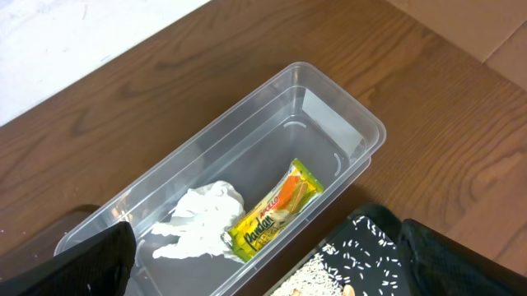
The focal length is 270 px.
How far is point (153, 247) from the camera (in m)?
0.327
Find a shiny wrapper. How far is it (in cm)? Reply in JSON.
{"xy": [272, 215], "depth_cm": 32.1}
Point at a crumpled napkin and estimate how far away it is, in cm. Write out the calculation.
Position in the image: (202, 217)
Opposite edges: (197, 187), (197, 256)
Apparent size = 256 - 187 = 69 px
Real size ≈ 8.1 cm
Distance = focal length × real size / apparent size = 270 × 8.1 / 69 = 31.7 cm
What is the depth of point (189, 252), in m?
0.314
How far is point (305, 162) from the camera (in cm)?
36.4
